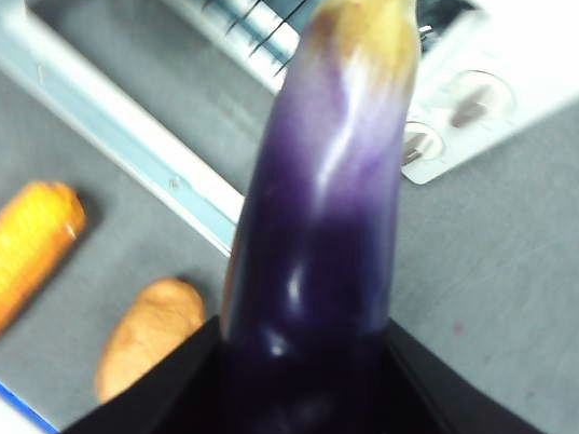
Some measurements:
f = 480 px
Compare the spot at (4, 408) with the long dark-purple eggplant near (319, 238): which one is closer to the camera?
the long dark-purple eggplant near (319, 238)

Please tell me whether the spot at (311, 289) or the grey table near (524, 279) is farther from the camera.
the grey table near (524, 279)

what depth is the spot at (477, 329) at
43.8cm

